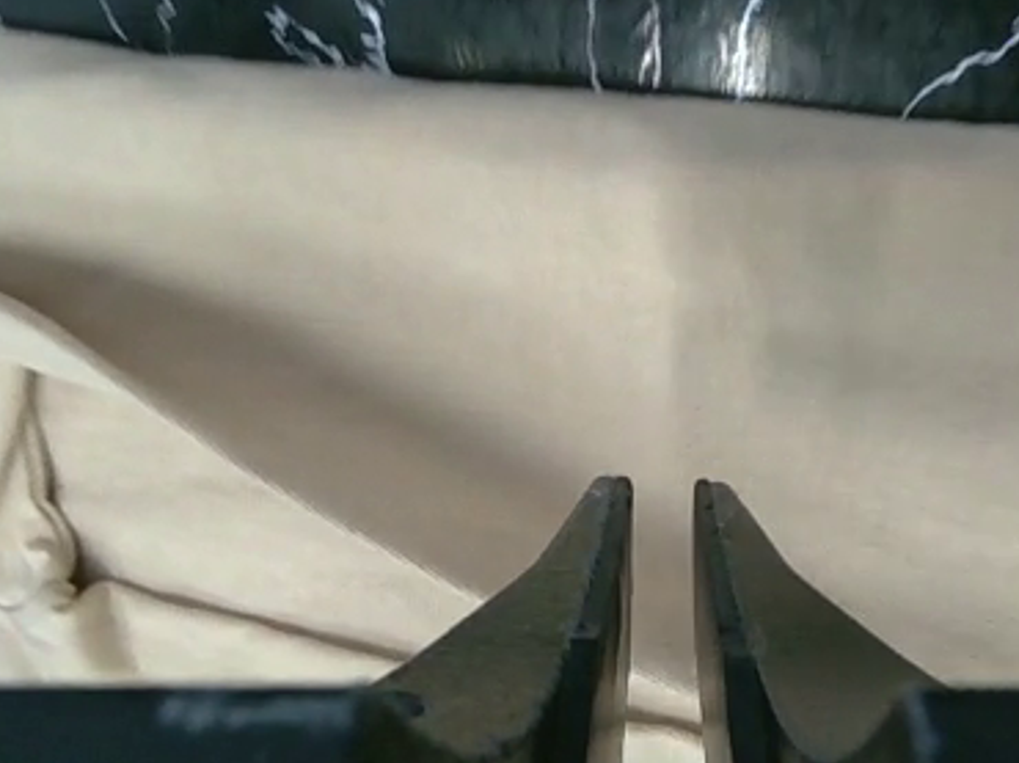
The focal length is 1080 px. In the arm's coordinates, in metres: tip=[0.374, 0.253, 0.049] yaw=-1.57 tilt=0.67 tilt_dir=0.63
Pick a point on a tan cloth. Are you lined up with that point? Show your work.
Tan cloth: pixel (194, 367)
Spot straight below the gripper: (746, 420)
Gap right in the picture ≈ -0.121 m
Gap up in the picture ≈ -0.006 m (measured parallel to the ground, though from here the point appears above the landing spot)
Picture right, in the arm's axes = (cos(yaw), sin(yaw)) = (cos(-1.57), sin(-1.57)) = (0.001, -1.000)
Picture up, in the arm's axes = (-sin(yaw), cos(yaw)) = (1.000, 0.001)
Move = gap right × picture right + gap up × picture up = -0.121 × (0.001, -1.000) + (-0.006) × (1.000, 0.001) = (-0.006, 0.121) m
New position = tip + move = (0.374, 0.253) + (-0.006, 0.121) = (0.368, 0.374) m
Distance to move = √((-0.006)² + 0.121²) = 0.121 m
Lined up (within 0.02 m)? 0.121 ≥ 0.02, so no
